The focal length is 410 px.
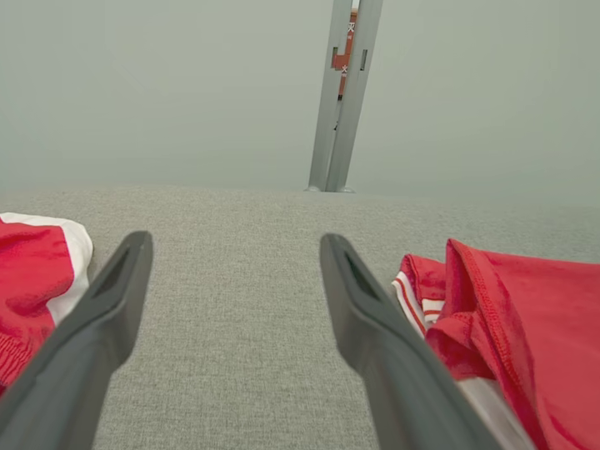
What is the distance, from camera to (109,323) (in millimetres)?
73

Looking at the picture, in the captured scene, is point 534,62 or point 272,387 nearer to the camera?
point 272,387

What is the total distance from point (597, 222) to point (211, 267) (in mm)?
448

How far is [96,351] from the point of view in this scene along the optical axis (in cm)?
6.8

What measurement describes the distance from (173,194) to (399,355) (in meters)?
0.409

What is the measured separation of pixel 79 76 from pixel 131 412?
2.129 feet

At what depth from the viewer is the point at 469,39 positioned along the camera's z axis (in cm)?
75.1

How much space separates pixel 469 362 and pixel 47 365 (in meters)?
0.241

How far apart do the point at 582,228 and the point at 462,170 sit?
398 mm

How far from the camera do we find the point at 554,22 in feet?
2.497

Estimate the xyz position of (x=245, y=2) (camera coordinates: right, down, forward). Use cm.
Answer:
(-8.9, -36.6, 65.7)

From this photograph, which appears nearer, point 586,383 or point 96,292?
point 96,292

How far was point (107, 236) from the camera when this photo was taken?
0.350 m

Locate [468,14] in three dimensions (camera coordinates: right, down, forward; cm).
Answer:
(27.8, -35.3, 73.1)

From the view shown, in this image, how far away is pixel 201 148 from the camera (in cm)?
76.0

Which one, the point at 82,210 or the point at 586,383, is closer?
the point at 586,383

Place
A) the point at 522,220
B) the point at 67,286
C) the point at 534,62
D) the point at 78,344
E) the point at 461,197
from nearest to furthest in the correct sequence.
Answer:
the point at 78,344 < the point at 67,286 < the point at 522,220 < the point at 534,62 < the point at 461,197

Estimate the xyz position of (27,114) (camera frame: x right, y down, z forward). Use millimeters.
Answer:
(-498, -206, 668)

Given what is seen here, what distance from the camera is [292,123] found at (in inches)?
30.26

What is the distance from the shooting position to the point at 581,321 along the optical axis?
0.270 meters

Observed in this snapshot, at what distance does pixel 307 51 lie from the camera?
71.2 cm

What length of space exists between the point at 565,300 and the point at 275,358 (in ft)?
0.598

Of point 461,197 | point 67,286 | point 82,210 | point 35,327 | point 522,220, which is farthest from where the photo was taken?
point 461,197
